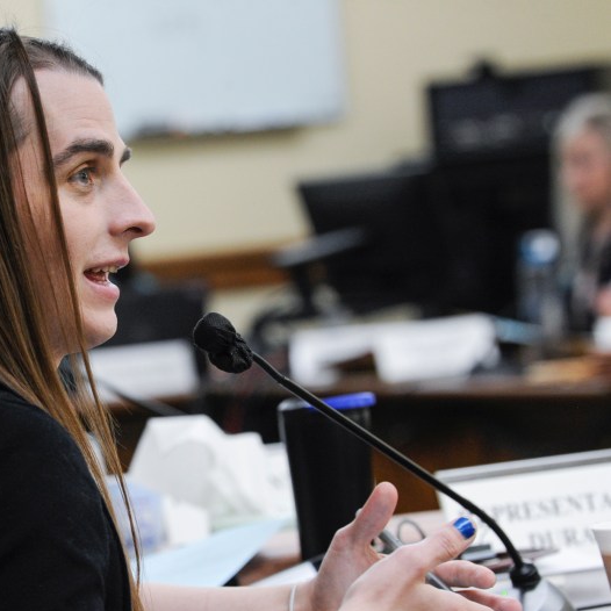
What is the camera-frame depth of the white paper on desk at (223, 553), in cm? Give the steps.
Opposite edges: (141, 573), (287, 523)
Actual span across the line of sight ≈ 11.5 cm
Apparent span = √((287 − 141)² + (573 − 523)²) = 154 px
Focal length ≈ 3890 px
Depth = focal length × actual span / apparent span = 3890 × 11.5 / 154 = 290.5 cm
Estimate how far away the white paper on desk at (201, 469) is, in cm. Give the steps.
Opposite edges: (134, 450), (293, 506)
Actual span across the line of sight ≈ 13.7 cm
Apparent span = √((293 − 134)² + (506 − 450)²) = 169 px
Depth = focal length × actual span / apparent span = 3890 × 13.7 / 169 = 315.3 cm
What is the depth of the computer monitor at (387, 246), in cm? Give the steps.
Opposite edges: (402, 165), (427, 308)
Actual span across the line of sight ≈ 28.1 cm
Apparent span = √((427 − 402)² + (308 − 165)²) = 145 px
Depth = focal length × actual span / apparent span = 3890 × 28.1 / 145 = 753.9 cm
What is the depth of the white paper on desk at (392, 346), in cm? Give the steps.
Opposite edges: (289, 361), (496, 344)
Actual span across the line of sight ≈ 29.9 cm
Apparent span = √((496 − 289)² + (361 − 344)²) = 208 px
Depth = focal length × actual span / apparent span = 3890 × 29.9 / 208 = 559.2 cm
